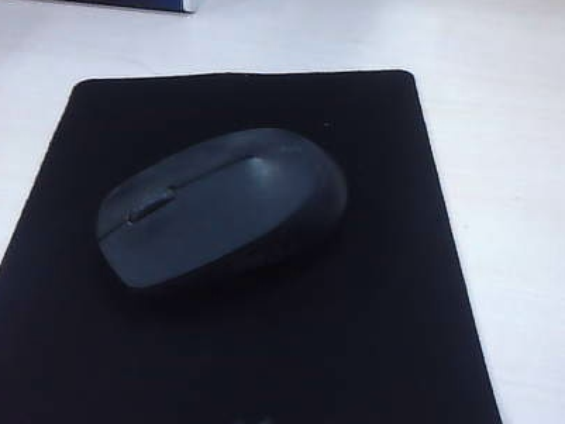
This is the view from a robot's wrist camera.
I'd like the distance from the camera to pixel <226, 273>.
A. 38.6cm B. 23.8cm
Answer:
B.
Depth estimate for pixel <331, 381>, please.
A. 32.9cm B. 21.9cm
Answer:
B.
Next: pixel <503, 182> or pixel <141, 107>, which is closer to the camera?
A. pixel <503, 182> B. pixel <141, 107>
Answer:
A.
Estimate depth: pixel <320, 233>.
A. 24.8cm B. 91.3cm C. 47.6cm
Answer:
A.
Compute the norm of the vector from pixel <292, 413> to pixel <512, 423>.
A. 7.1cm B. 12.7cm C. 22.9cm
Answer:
A.
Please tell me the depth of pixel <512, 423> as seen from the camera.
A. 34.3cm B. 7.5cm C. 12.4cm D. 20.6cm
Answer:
D.
